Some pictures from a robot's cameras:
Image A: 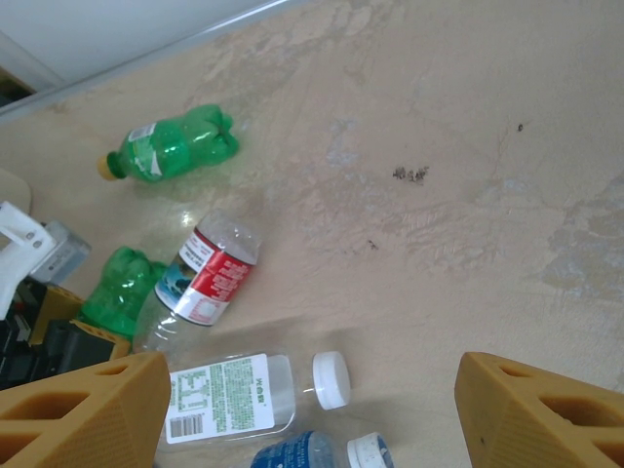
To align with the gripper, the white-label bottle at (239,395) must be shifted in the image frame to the right.
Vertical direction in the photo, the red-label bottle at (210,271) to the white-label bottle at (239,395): down.
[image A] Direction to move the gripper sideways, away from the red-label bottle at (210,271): right.
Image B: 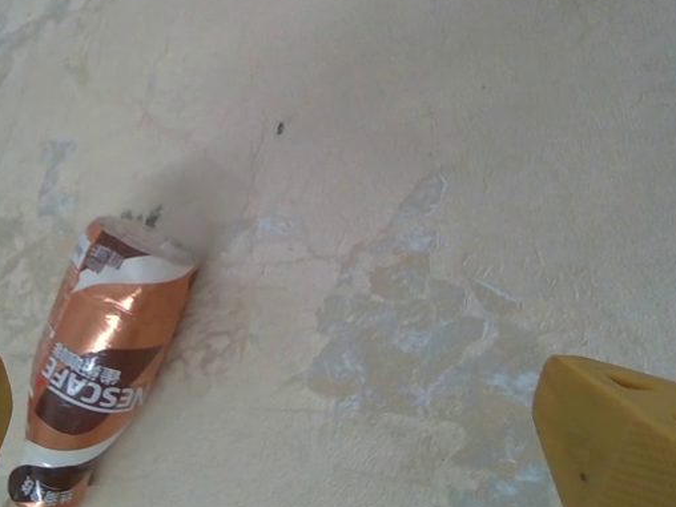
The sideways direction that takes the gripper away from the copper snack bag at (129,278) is right.
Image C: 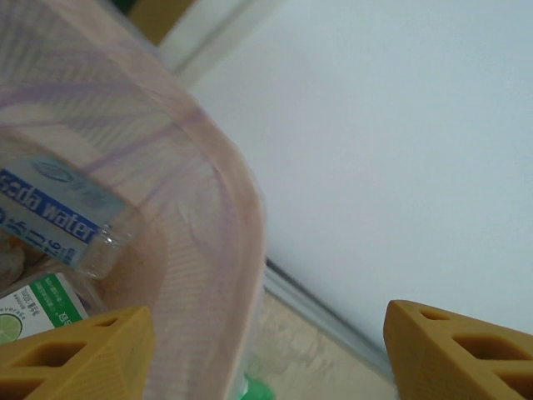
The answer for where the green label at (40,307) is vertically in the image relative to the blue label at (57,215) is down.
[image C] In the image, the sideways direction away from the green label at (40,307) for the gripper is right.
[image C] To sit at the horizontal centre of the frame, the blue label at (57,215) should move right.
